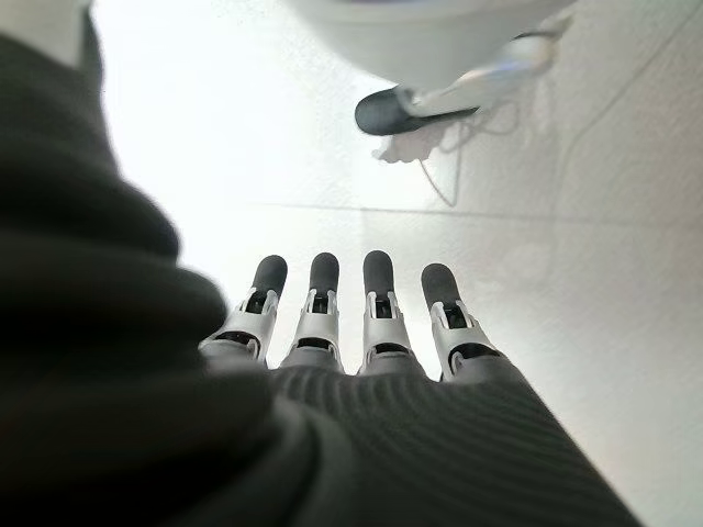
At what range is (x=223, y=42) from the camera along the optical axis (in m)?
0.492

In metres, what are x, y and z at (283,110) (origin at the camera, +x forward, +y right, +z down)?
(0.502, -0.061, -0.240)

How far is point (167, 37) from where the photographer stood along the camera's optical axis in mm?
507

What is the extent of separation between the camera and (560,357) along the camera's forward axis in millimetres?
476

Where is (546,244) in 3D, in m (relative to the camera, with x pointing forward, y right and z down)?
(0.446, 0.304, -0.030)

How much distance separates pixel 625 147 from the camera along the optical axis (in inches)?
15.61

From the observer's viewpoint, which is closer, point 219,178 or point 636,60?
point 636,60

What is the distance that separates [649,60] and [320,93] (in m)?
0.403

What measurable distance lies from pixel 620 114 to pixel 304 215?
0.427 meters

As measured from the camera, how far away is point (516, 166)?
16.95 inches

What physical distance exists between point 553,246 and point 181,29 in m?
0.629

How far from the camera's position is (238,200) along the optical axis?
0.551m

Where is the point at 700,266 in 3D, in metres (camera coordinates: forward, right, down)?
(0.406, 0.483, 0.000)

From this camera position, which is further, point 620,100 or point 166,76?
point 166,76

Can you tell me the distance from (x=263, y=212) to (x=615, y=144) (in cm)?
48.8

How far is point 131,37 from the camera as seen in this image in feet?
1.699

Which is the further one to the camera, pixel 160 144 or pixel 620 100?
pixel 160 144

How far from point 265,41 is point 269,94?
7.2cm

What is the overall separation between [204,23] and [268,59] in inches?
4.43

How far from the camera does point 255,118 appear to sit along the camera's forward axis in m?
0.515

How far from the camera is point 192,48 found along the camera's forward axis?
0.505 meters
